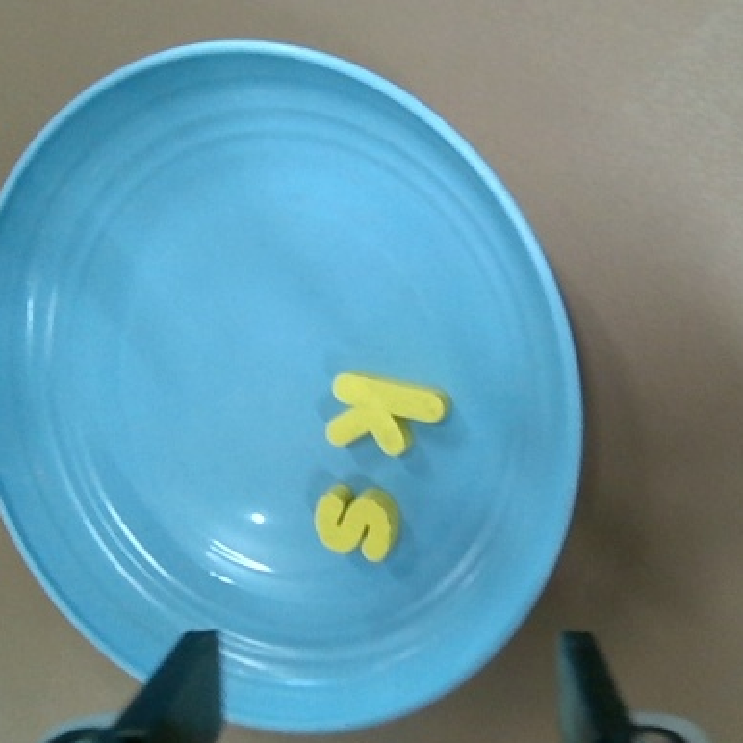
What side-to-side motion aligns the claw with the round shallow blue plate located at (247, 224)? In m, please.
left by 0.046
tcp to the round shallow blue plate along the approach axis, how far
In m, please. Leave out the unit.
0.066
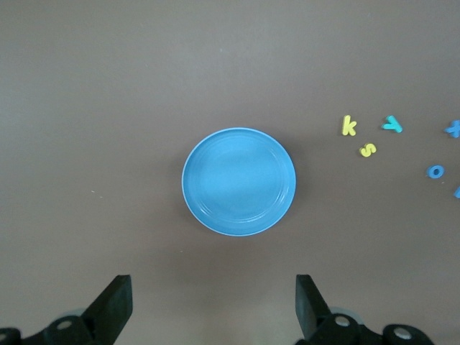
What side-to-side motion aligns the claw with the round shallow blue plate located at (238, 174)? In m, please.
right by 0.022
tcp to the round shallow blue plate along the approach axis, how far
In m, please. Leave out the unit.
0.337
